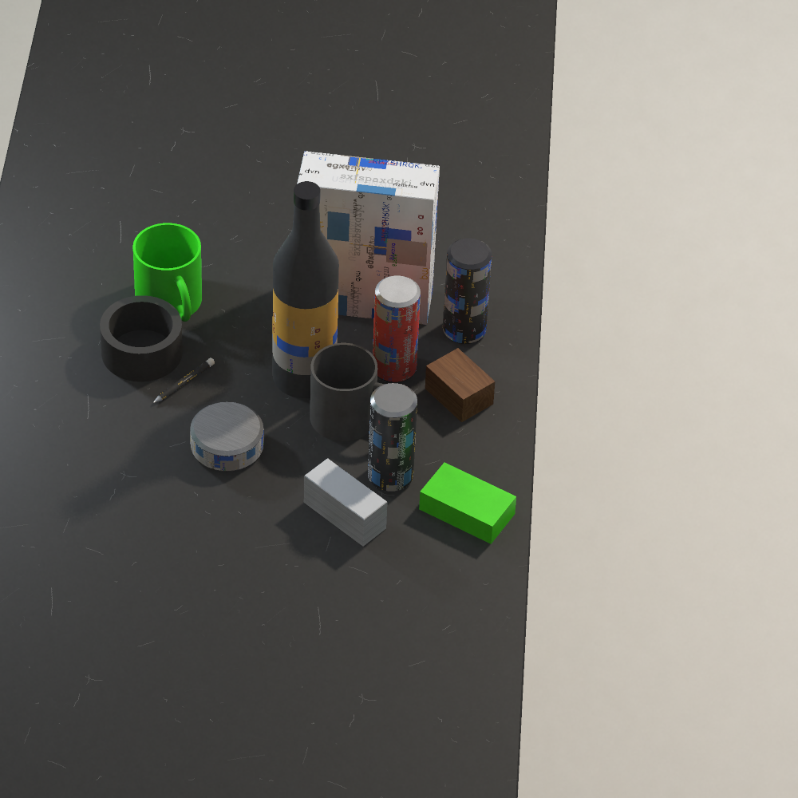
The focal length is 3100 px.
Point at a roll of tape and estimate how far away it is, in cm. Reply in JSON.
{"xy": [140, 319], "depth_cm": 373.1}
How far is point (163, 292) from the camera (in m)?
3.72
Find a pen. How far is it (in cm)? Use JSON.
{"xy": [184, 380], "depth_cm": 367.8}
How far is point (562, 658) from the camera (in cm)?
440.9
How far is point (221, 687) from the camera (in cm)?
337.5
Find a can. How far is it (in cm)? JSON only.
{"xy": [396, 328], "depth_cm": 362.5}
